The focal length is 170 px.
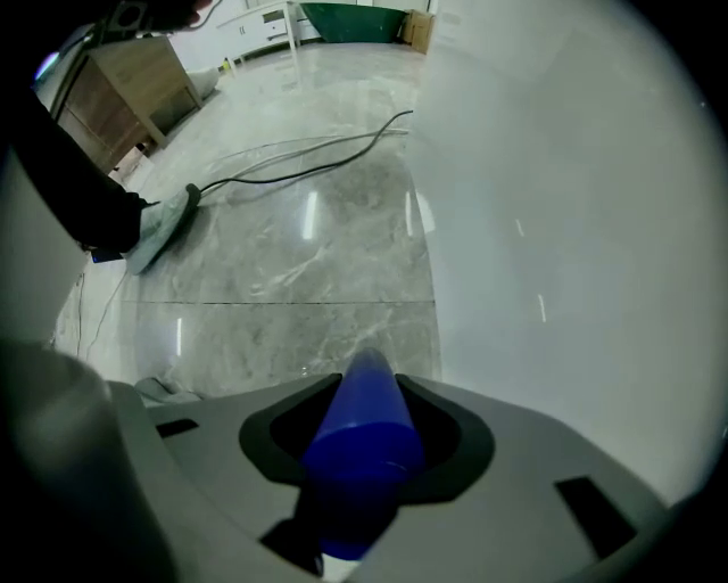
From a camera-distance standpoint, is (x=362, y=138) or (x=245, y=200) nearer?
(x=245, y=200)

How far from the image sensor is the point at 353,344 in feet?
0.779

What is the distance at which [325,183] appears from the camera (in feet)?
0.984

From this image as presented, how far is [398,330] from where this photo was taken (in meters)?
0.244

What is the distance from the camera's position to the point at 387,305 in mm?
252

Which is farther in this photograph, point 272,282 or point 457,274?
point 272,282

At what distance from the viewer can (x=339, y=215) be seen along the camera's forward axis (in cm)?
28.5

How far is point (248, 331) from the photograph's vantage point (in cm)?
23.4

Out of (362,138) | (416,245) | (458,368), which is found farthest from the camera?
(362,138)

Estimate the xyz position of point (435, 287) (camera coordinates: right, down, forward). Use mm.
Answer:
(102, -7, 249)

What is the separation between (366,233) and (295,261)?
0.127 metres

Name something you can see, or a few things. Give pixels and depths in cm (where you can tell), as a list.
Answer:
- grey marble floor (284,262): 26.4 cm
- blue bottle (361,437)
- white bathtub (580,215)

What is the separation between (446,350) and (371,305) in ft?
0.411

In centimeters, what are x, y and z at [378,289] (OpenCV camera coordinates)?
(1.6, -0.3, 25.8)

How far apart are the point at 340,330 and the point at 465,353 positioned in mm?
171

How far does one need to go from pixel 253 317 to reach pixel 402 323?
0.763 ft

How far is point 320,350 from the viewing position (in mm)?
234

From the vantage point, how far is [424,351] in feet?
0.769
